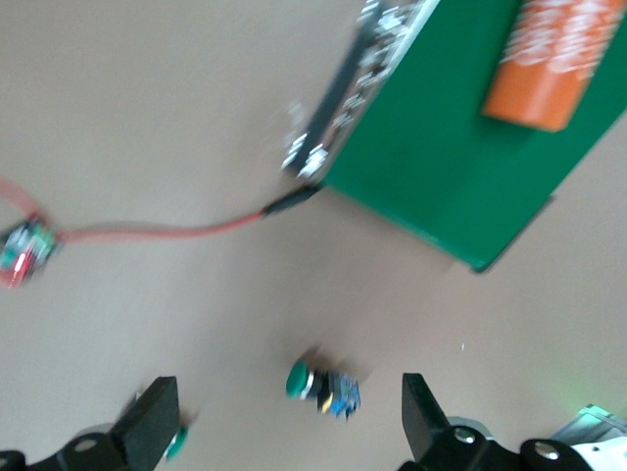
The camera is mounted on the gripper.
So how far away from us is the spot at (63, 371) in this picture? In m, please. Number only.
0.419

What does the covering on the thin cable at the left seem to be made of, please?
It seems to be covered in flexible plastic or rubber.

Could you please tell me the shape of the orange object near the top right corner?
Cylindrical

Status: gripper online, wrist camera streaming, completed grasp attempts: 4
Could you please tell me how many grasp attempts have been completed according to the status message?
4 grasp attempts

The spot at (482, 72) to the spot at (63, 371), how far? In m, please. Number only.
0.495

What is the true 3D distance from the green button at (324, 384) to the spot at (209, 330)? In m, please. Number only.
0.138

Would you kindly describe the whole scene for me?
A pale, plain surface is seen from above, with black gripper fingers reaching in at the bottom corners. A large flat green object with an orange item on it fills the upper right, and a thin reddish cable runs out to the left. A small component with blue and green parts lies near the bottom centre, and the picture is rather blurry.

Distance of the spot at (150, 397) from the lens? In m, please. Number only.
0.130

